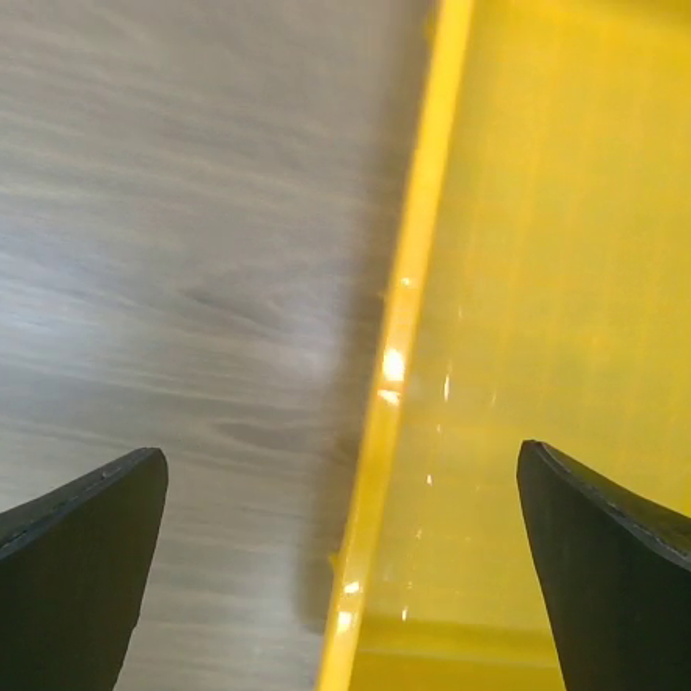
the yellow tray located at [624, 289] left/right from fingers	14.2 centimeters to the right
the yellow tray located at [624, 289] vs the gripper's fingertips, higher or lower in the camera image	higher
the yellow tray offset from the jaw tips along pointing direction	15.7 centimeters
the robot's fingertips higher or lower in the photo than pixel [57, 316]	lower
